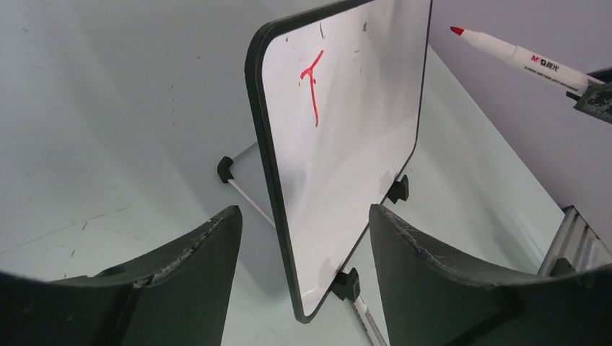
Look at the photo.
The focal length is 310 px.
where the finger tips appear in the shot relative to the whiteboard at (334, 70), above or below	below
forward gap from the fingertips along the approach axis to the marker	2.8 inches
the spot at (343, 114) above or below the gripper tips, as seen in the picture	above
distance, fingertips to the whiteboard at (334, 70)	3.4 inches
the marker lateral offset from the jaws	right 4.5 inches
